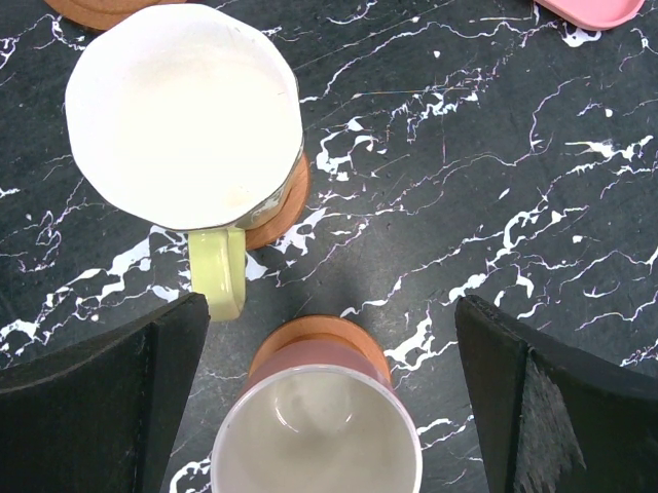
Point (104, 388) lies at roughly 0.090 m from the camera.
Relative to point (551, 372), point (644, 75) is further back by 0.218 m.
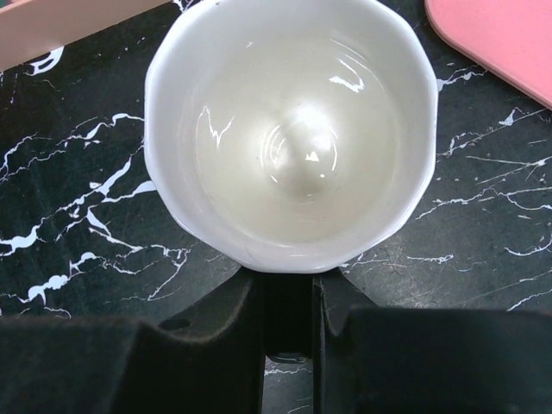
Point (254, 108) lies at roughly 0.115 m from the camera.
Relative to point (550, 17), point (15, 227) is further back by 0.055 m.
